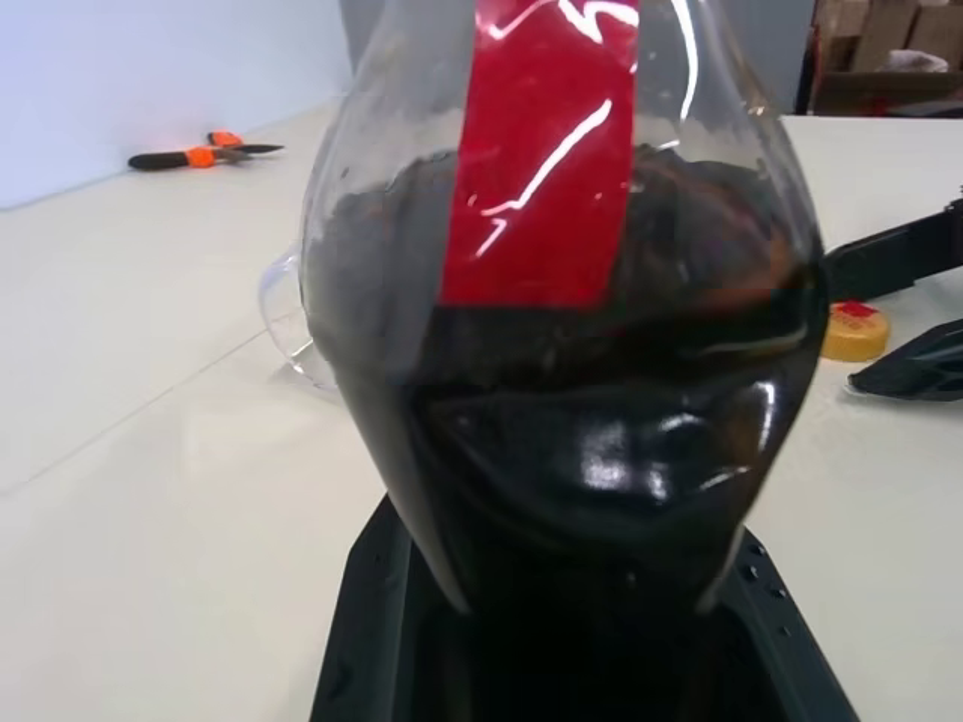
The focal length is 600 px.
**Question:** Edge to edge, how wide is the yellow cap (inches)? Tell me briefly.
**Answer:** Best guess: 0.9 in.

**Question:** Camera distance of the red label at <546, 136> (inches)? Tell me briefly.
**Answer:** Depth: 2.2 in.

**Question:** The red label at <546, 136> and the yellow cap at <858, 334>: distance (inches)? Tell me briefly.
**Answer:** About 9.1 in.

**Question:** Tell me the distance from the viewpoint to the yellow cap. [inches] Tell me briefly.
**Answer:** Close to 9.3 in.

